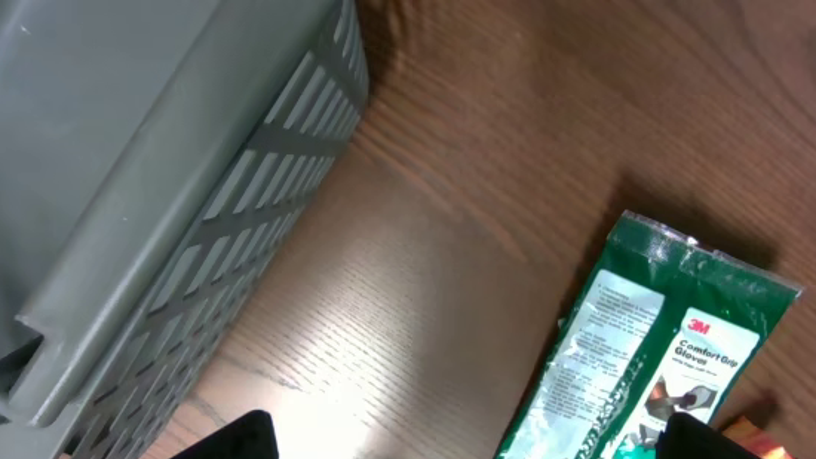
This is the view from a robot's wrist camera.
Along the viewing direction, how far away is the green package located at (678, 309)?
The depth is 342mm.

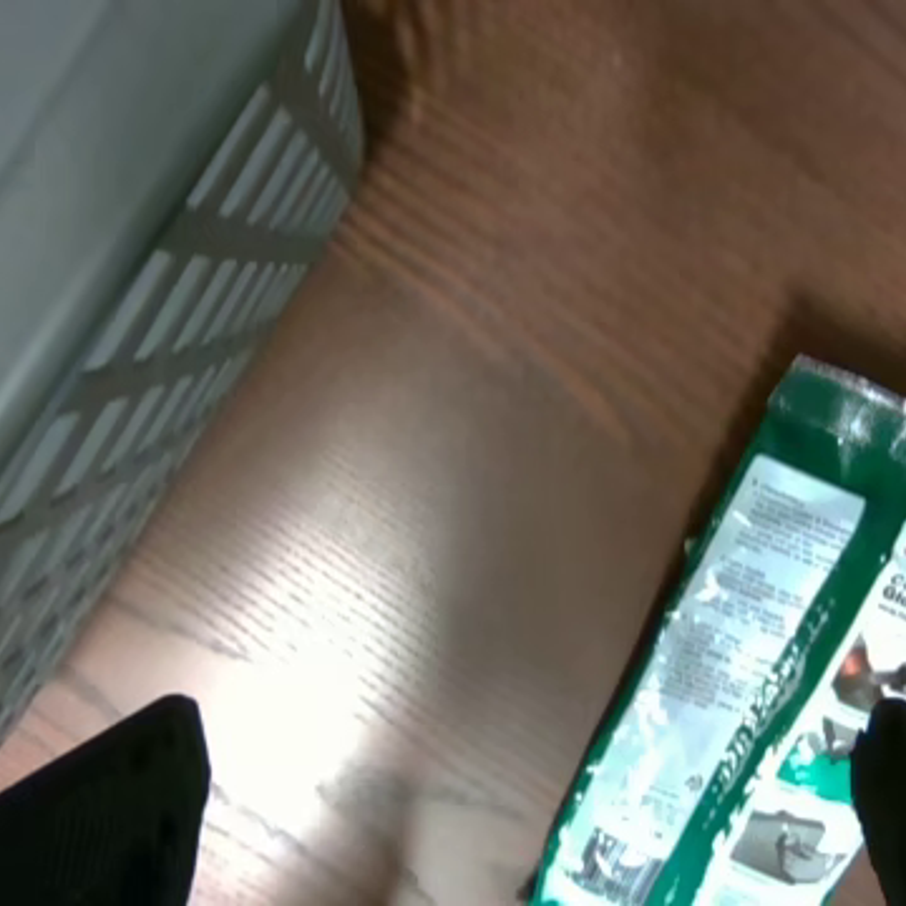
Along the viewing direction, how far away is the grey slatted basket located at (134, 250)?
The depth is 144mm.

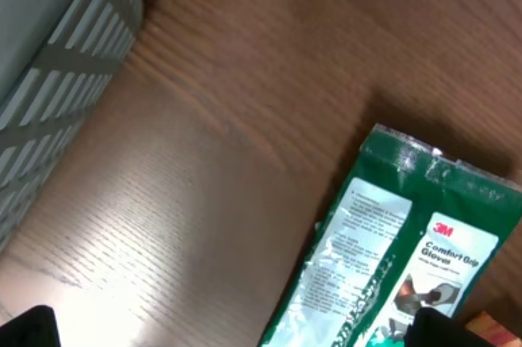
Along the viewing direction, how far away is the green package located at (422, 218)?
The depth is 342mm.

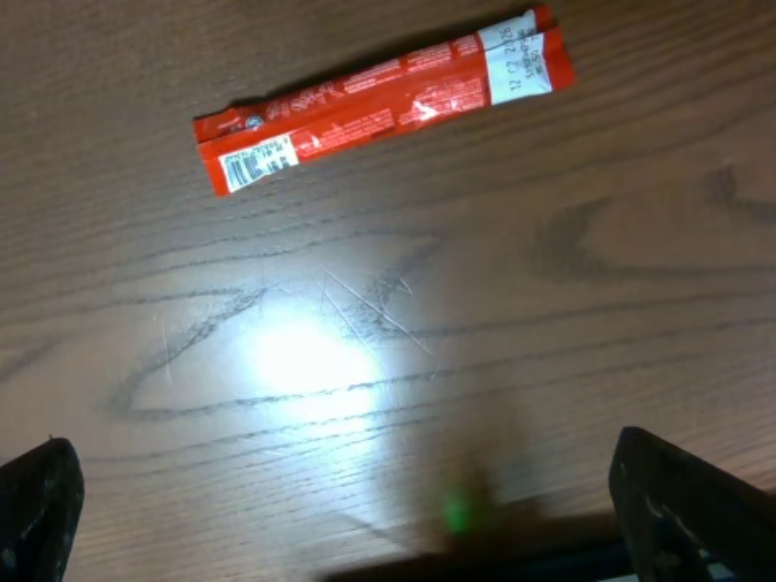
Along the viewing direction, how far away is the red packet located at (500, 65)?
The depth is 211mm.

